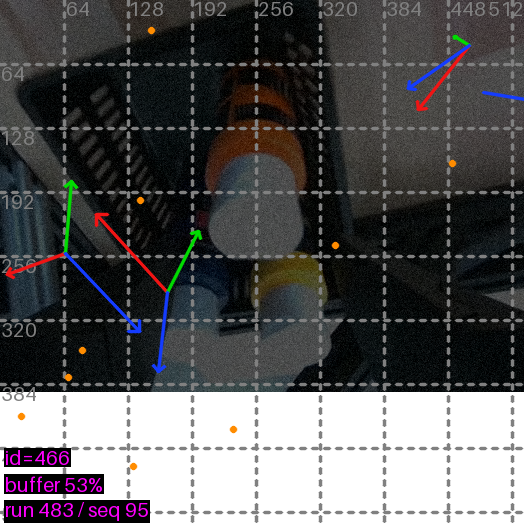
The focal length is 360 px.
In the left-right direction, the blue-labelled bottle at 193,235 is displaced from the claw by 28 millimetres left.
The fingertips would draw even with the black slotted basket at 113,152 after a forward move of 73 millimetres.
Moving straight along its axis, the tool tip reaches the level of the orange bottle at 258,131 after 21 millimetres.
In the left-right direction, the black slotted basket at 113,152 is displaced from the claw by 68 millimetres left.
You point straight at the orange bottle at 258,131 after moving 1 millimetre left and 34 millimetres up.
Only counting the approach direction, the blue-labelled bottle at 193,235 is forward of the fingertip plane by 56 millimetres.
